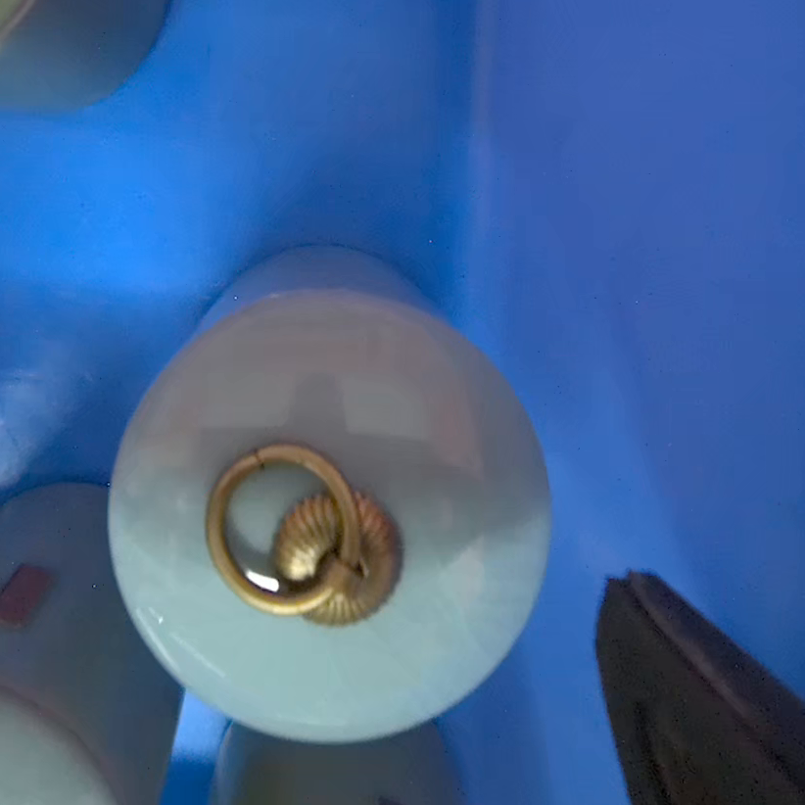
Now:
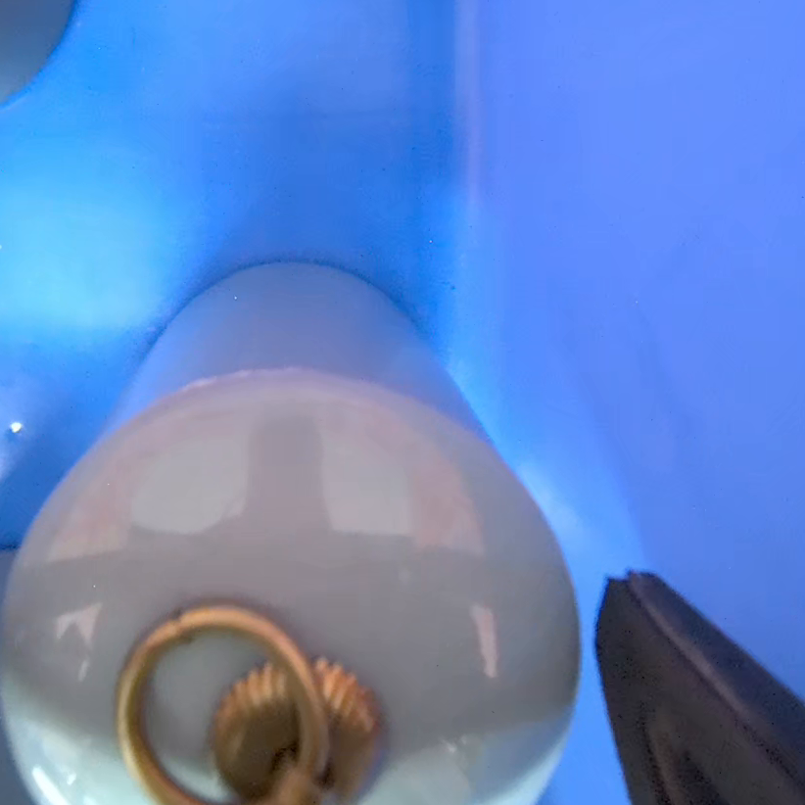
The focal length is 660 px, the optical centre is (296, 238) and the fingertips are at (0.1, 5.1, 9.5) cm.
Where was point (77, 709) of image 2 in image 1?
[176, 526]
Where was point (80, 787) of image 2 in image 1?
[170, 592]
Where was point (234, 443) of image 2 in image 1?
[296, 339]
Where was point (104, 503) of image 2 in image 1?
[193, 380]
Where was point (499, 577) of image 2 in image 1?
[489, 442]
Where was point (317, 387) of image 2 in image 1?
[362, 303]
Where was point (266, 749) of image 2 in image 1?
[316, 553]
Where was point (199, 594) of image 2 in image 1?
[271, 439]
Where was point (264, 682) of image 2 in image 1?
[315, 506]
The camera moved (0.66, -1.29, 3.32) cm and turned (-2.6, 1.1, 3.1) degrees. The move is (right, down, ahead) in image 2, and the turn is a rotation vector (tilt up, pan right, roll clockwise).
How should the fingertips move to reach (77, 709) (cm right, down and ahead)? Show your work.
Match in image 1: (176, 526)
Lens distortion: small
With the camera's turn undone = (176, 526) rotated by (2.6, -1.1, -3.1) degrees = (180, 498)
Disparity in y = 498 − 709 = -211 px
Pixels from centre = 498 − 238 = 260 px
Depth = (focal length × move down − pixels from centre × move ahead) ÷ disparity = (660 × (-1.29) − 260 × 3.32) ÷ (-211) = (-851.4 − 863.2) ÷ (-211) = -1714.6 ÷ (-211) = 8.1 cm
Right of the camera ≈ -2.7 cm
Down from the camera ≈ 5.4 cm
Offset = (right, down, depth) − fingertips = (-2.7, 5.4, 8.1) − (0.1, 5.1, 9.5) = (-2.8, 0.3, -1.4) cm
Between the fingers? maybe
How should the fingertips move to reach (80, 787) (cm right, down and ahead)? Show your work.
Match in image 1: (170, 592)
Lens distortion: small
With the camera's turn undone = (170, 592) rotated by (2.6, -1.1, -3.1) degrees = (178, 562)
Disparity in y = 562 − 787 = -225 px
Pixels from centre = 562 − 238 = 324 px
Depth = (focal length × move down − pixels from centre × move ahead) ÷ disparity = (660 × (-1.29) − 324 × 3.32) ÷ (-225) = (-851.4 − 1075.68) ÷ (-225) = -1927.08 ÷ (-225) = 8.6 cm
Right of the camera ≈ -2.8 cm
Down from the camera ≈ 6.7 cm
Offset = (right, down, depth) − fingertips = (-2.8, 6.7, 8.6) − (0.1, 5.1, 9.5) = (-2.9, 1.6, -0.9) cm
Between the fingers? maybe
